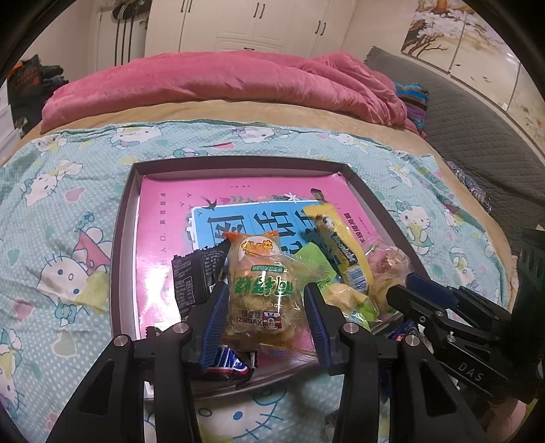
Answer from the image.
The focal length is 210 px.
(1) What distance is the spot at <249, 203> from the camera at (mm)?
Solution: It's about 236 millimetres away.
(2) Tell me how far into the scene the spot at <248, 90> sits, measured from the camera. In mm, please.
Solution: 469 millimetres.
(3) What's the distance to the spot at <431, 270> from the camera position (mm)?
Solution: It's about 249 millimetres away.
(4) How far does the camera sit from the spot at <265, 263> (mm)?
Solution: 129 millimetres.
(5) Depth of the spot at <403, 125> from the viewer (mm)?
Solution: Looks like 984 millimetres.
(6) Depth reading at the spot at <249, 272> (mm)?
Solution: Roughly 121 millimetres from the viewpoint.
